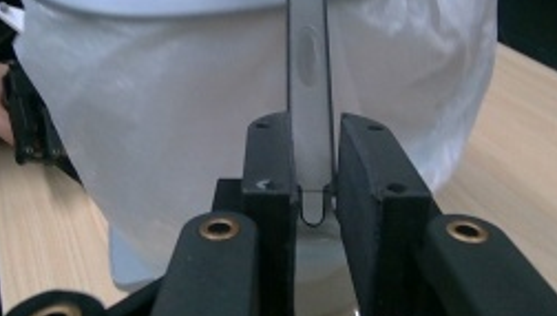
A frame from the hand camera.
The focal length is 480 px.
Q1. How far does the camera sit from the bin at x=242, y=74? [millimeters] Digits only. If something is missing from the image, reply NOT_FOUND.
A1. 173

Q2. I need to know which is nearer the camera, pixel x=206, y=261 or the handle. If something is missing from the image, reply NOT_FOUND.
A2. pixel x=206, y=261

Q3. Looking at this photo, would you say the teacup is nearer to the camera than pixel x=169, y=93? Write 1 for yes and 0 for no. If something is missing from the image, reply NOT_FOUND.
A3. NOT_FOUND

